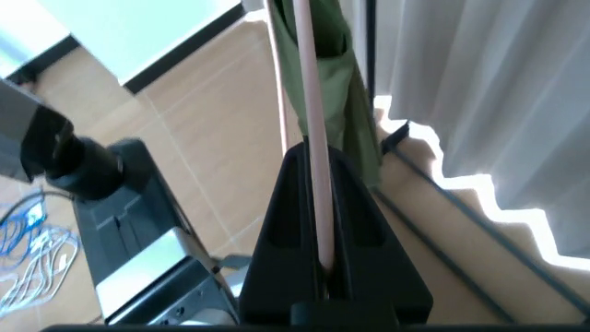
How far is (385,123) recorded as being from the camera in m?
1.154

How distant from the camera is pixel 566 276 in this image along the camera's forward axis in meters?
0.810

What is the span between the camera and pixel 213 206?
48.82 inches

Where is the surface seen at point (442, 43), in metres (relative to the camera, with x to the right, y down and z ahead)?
(0.357, -0.299, 0.716)

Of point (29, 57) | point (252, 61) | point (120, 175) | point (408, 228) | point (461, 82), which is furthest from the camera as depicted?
point (29, 57)

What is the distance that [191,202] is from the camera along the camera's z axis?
1278 mm

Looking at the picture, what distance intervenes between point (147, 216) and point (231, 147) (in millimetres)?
912

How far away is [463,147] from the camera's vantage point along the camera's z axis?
93.7 cm

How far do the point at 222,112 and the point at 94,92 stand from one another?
3.115ft

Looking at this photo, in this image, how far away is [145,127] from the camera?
1.548 meters

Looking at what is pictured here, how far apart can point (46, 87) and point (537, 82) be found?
254.7cm

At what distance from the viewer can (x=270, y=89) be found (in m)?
1.405

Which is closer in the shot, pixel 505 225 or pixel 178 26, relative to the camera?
pixel 505 225

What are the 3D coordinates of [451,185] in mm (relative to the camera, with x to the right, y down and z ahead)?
(523, 60, 991)

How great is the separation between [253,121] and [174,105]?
489mm

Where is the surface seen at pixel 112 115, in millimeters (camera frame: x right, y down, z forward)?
(-1007, -290, 1653)

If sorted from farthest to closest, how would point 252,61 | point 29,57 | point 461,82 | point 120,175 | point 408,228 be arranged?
point 29,57 > point 252,61 > point 408,228 > point 461,82 > point 120,175

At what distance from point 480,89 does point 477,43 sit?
0.475 feet

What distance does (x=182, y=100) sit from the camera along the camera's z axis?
1.551 meters

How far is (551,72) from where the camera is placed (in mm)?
552

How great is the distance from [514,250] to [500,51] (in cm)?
58.3

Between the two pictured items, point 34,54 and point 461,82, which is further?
point 34,54

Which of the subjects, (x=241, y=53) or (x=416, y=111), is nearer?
(x=416, y=111)
